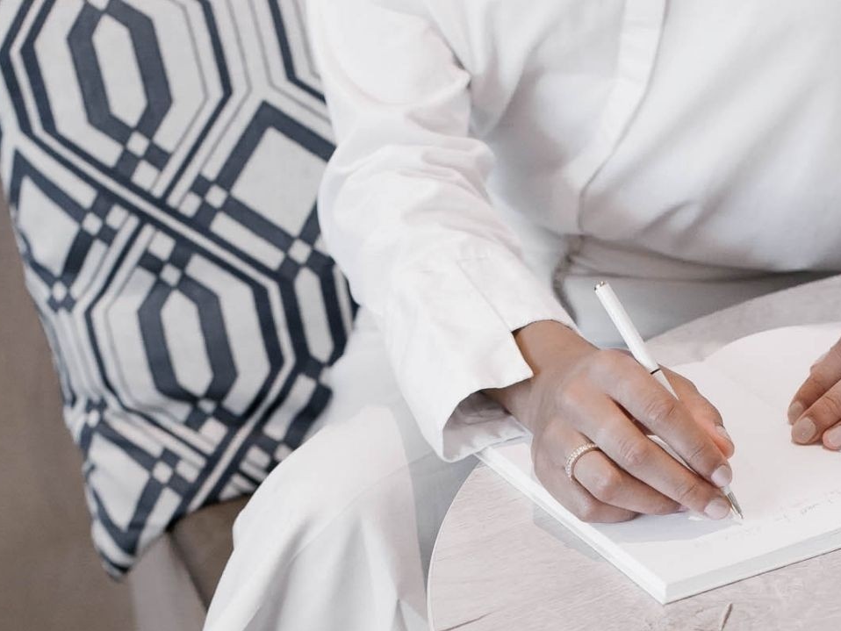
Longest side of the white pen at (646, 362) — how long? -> 130 millimetres
